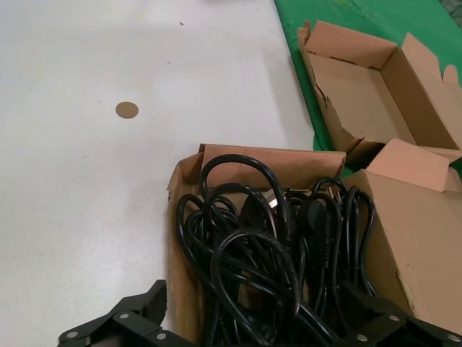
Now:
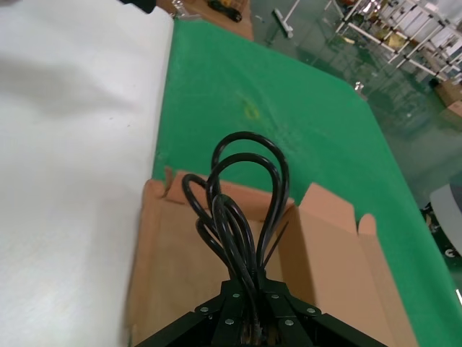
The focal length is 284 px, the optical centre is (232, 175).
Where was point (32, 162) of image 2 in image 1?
[213, 29]
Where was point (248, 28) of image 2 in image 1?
out of view
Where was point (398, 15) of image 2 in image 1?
out of view
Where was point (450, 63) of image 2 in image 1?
out of view
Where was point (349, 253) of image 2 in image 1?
[440, 90]
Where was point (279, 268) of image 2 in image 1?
[390, 96]
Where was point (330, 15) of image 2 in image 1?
out of view
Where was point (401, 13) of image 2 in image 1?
out of view
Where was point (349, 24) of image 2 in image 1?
out of view
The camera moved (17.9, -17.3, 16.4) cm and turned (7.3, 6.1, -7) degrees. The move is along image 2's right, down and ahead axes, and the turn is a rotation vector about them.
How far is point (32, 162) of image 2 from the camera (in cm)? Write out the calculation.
In image 1: (213, 29)
Lens distortion: small
Without the rotation = (213, 29) rotated by (-7.3, -6.1, 7) degrees = (199, 68)
Disparity in x = 199 - 32 = 167 px
Pixels from centre = 199 - 232 = -33 px
Depth = (focal length × move right - pixels from centre × move ahead) / disparity = (284 × 17.9 - (-33) × 16.4) / 167 = (5083.6 - (-541.2)) / 167 = 5624.8 / 167 = 33.7 cm
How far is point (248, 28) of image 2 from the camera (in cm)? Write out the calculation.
In image 1: out of view, so can't triangulate
Depth ≈ 154.0 cm
